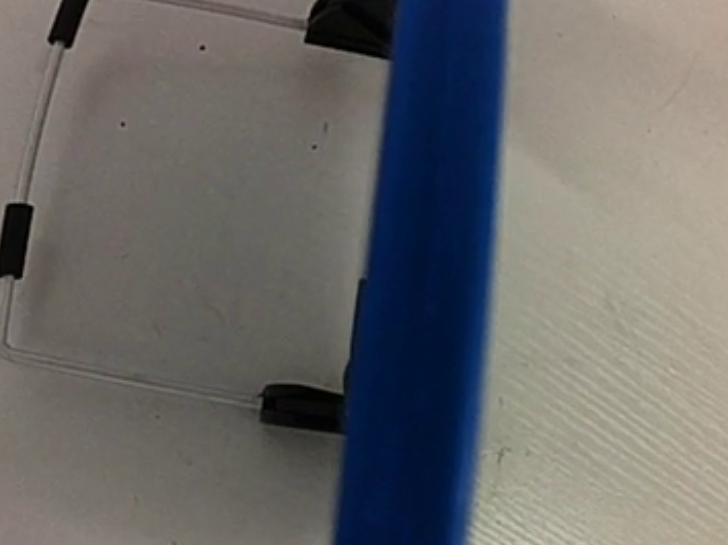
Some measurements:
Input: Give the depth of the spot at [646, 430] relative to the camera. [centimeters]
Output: 26.6cm
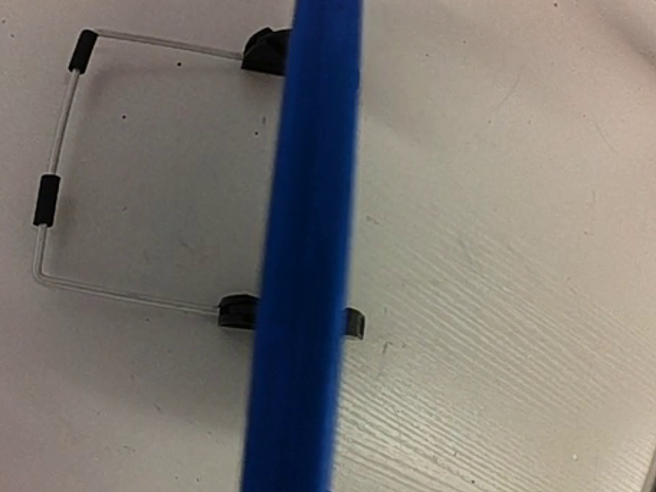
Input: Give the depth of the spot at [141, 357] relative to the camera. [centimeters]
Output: 22.8cm
